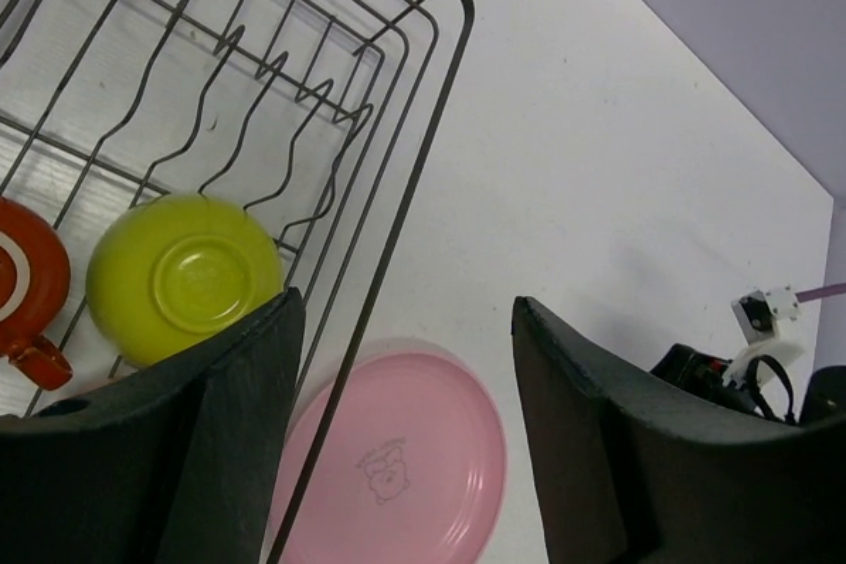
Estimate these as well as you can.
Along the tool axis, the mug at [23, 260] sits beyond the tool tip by 7 centimeters.
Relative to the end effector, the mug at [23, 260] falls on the left.
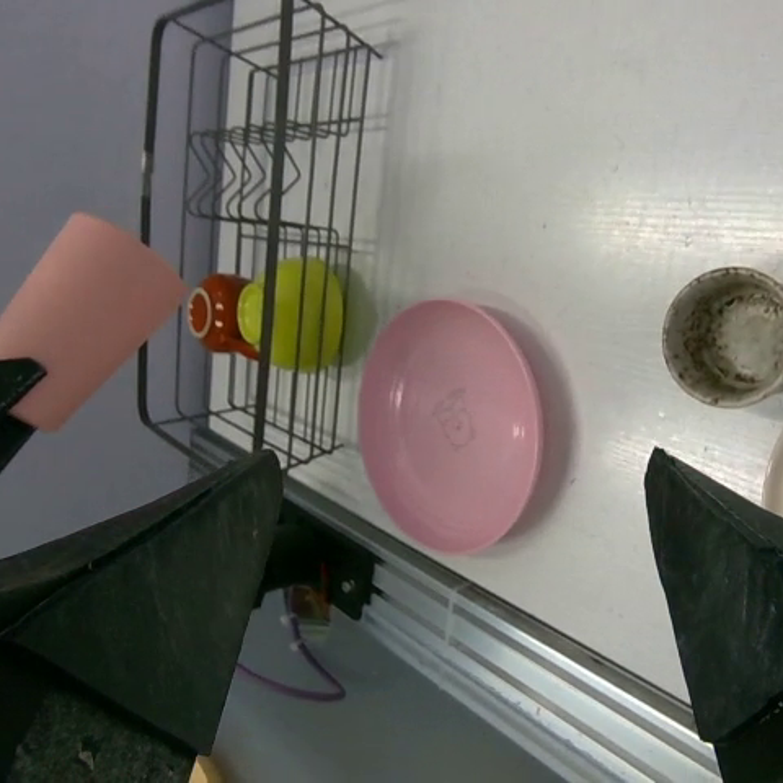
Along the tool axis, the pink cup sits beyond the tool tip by 22 centimeters.
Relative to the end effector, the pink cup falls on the left.
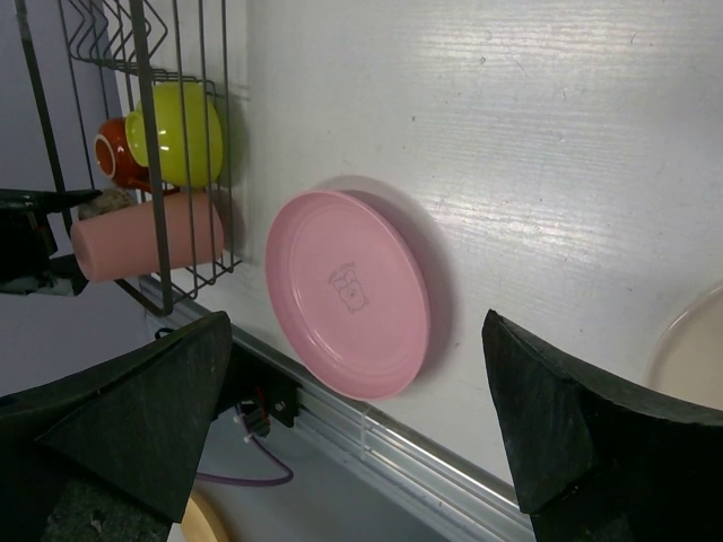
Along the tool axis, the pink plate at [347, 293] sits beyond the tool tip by 17 centimeters.
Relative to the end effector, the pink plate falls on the left.
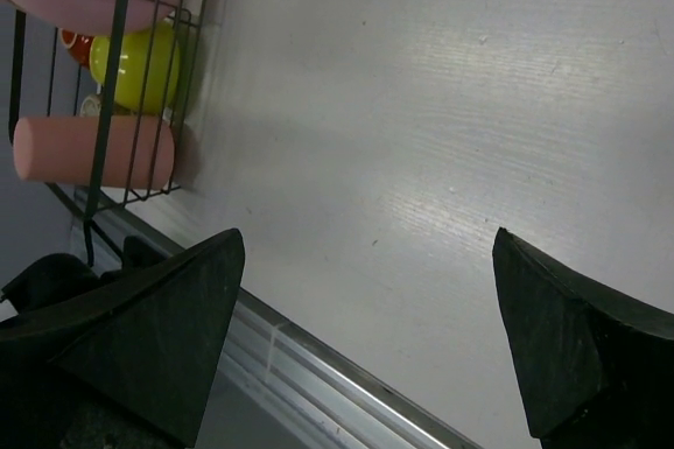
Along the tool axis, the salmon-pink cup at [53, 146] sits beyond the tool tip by 22 centimeters.
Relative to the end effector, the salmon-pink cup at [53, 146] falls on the left.
